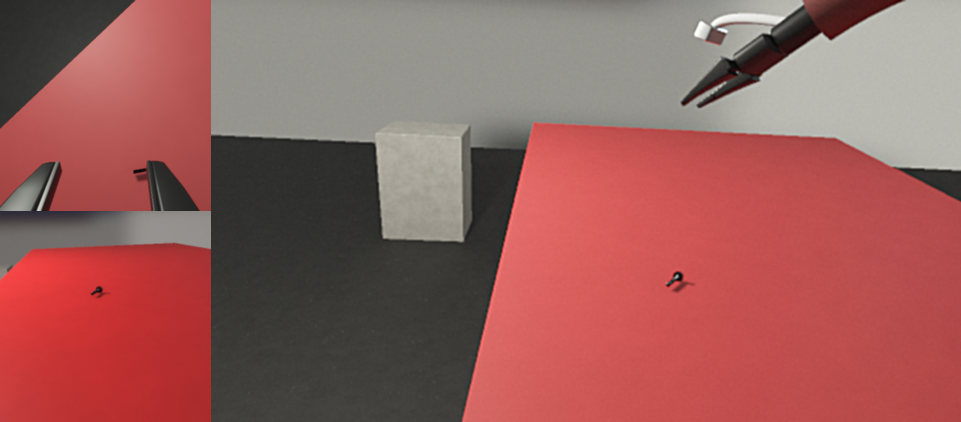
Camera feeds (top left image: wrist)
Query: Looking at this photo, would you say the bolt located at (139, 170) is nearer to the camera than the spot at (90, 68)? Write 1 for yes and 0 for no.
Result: 1
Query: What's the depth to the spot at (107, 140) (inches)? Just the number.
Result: 16.2
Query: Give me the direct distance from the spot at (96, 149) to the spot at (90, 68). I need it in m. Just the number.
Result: 0.192
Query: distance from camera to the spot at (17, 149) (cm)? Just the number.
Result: 45.9
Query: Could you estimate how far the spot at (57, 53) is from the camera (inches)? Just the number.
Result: 67.3
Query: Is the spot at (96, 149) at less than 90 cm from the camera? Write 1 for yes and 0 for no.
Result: 1
